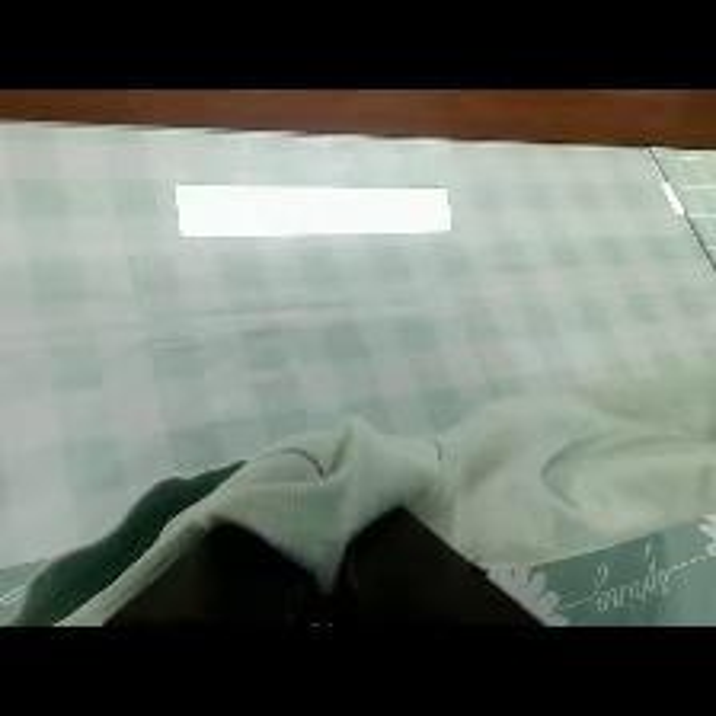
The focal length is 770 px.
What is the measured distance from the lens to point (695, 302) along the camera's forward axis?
90.9 cm

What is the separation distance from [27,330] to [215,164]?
0.247 meters

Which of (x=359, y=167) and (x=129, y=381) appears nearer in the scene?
(x=129, y=381)

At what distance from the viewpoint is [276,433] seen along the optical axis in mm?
618

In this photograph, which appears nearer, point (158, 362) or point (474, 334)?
point (158, 362)

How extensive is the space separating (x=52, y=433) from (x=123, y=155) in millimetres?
271

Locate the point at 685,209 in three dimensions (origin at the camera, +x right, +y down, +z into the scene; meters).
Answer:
(0.453, -0.208, 0.989)

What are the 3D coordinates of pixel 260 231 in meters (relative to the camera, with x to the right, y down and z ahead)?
(-0.067, -0.127, 0.702)

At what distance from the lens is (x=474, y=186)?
2.782 feet

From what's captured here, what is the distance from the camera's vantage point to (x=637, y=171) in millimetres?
985

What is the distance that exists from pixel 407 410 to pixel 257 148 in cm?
29.6

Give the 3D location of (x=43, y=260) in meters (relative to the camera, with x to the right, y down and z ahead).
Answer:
(-0.229, -0.087, 0.605)

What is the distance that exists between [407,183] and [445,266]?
0.104 meters

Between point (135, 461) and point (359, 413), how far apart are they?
7.63 inches

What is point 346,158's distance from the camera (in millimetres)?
790

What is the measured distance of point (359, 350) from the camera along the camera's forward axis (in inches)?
27.03

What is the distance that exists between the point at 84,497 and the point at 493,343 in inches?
16.21

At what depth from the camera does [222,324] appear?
25.32 inches

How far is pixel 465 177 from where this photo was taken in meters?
0.849

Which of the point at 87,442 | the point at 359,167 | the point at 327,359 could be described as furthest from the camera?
the point at 359,167

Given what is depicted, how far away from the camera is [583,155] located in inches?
37.58

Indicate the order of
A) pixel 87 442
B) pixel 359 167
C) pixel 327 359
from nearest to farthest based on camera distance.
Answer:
pixel 87 442 < pixel 327 359 < pixel 359 167

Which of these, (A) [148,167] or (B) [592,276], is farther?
(B) [592,276]
